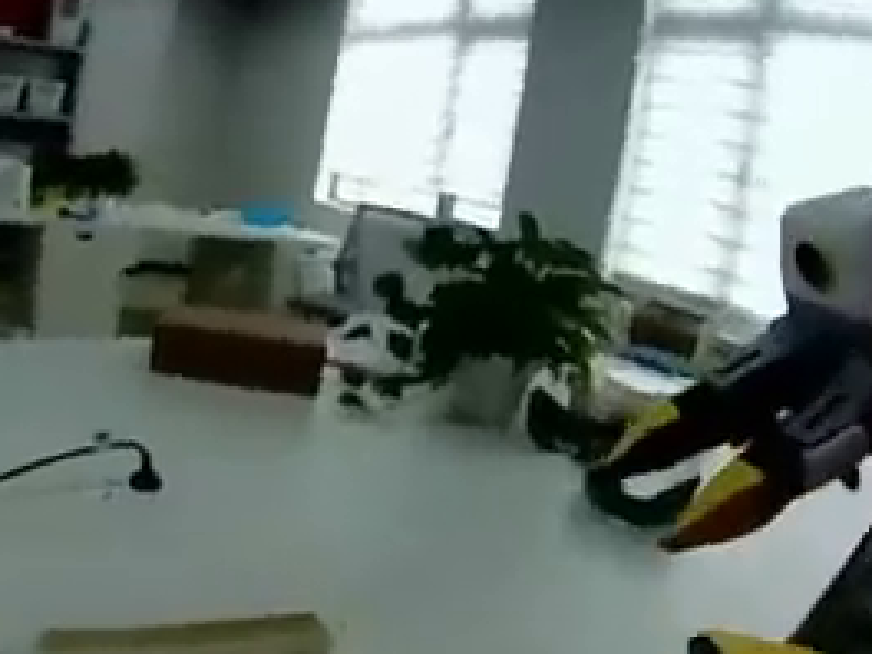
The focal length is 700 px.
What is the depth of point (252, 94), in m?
5.683
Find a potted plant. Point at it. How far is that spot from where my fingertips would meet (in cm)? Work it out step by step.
Where the fingertips would meet: at (355, 598), depth ≈ 12.4 cm
Potted plant: at (513, 305), depth ≈ 119.1 cm
Ahead = object depth − fingertip depth = 119.1 − 12.4 = 106.7 cm
Right of the fingertips ≈ 25.1 cm
Down from the fingertips ≈ -9.0 cm
Distance = √(ahead² + right² + down²) = √(106.7² + 25.1² + (-9.0)²) = 110.0 cm
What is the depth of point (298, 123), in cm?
510.2
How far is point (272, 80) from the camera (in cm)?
544.2
